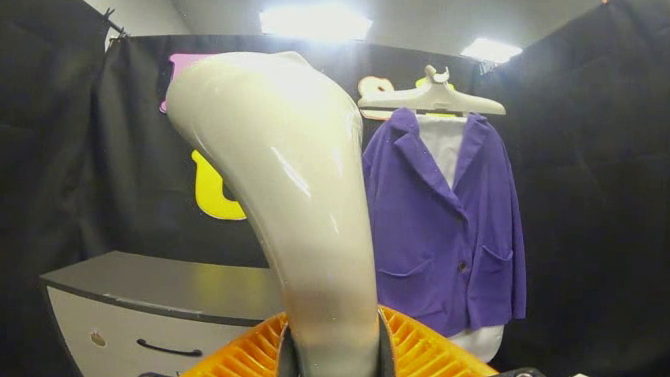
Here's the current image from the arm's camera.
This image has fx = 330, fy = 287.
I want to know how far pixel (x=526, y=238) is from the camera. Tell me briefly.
About 1091 mm from the camera.
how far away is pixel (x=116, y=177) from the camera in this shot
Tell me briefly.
I'd say 1043 mm.
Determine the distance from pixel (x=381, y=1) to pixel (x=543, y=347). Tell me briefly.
About 3149 mm apart.
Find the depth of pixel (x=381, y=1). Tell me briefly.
The depth is 2553 mm.
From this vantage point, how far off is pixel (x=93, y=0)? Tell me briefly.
Around 1125 mm.
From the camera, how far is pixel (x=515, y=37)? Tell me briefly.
Estimated at 2937 mm.
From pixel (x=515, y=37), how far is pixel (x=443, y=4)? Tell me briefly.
Best guess: 1129 mm.
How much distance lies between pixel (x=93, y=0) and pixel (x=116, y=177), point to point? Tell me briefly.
It's about 1231 mm.
